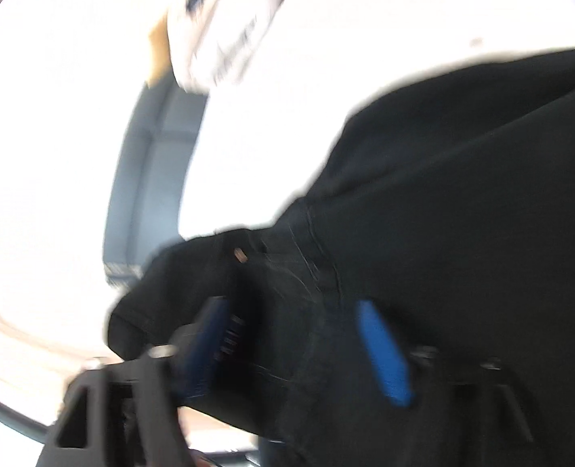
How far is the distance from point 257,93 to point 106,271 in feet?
4.374

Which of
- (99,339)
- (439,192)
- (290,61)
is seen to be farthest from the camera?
(99,339)

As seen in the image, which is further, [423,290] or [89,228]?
[89,228]

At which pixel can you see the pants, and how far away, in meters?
(482, 219), 0.075 meters

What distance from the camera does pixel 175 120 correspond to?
137.3cm

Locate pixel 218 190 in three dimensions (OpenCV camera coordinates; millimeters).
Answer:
(-295, -186, 1040)

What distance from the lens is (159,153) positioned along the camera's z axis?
1338 mm

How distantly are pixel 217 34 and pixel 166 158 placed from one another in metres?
0.858

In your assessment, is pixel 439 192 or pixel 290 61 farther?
pixel 290 61

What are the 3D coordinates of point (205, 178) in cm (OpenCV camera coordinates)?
(-37.3, -25.3, 108.7)

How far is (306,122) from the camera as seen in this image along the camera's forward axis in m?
0.315

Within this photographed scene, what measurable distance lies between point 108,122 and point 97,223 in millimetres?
698

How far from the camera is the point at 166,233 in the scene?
131.0cm

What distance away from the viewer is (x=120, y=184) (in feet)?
4.148

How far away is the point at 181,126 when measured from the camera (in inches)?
54.24

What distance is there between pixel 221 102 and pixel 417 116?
1.316 m

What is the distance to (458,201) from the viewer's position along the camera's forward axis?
8.4cm

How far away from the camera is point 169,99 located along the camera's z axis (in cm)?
136.6
